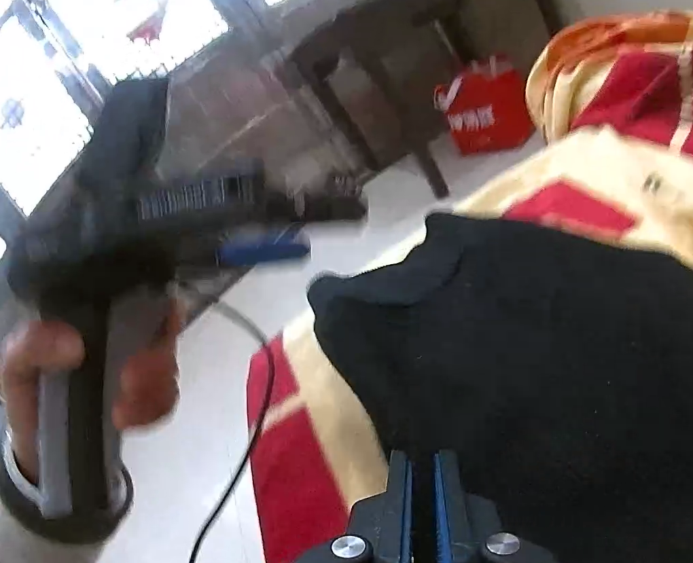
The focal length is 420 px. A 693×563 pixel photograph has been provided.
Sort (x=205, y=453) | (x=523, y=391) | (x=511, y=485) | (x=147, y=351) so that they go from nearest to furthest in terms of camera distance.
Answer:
(x=511, y=485), (x=523, y=391), (x=147, y=351), (x=205, y=453)

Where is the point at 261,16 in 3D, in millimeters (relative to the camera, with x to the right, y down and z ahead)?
(-480, -1379, 1829)

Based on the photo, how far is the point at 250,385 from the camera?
0.300 meters

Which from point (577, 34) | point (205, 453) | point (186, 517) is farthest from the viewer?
point (205, 453)

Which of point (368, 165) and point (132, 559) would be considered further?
point (368, 165)

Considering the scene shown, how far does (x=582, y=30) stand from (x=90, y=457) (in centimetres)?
69.2

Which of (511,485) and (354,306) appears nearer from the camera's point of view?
(511,485)

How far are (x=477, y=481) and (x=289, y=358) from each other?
0.605ft

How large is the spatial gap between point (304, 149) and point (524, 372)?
2171 mm

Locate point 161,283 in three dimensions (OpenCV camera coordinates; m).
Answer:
(-0.090, -0.002, 0.191)

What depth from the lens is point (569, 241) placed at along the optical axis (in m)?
0.183

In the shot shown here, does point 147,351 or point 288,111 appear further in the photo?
point 288,111

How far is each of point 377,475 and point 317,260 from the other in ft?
5.269

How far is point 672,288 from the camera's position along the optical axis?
0.127m

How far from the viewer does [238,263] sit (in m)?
0.268

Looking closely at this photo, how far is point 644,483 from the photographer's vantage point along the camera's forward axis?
90mm

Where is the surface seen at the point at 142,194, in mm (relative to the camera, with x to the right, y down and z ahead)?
(-81, -37, 151)

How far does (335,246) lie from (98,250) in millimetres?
1621

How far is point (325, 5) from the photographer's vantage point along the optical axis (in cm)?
184.1

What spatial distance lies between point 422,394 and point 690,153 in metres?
0.250

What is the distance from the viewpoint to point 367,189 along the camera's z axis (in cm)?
206.2

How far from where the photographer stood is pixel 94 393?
0.165 metres

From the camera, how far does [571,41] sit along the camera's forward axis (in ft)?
1.502
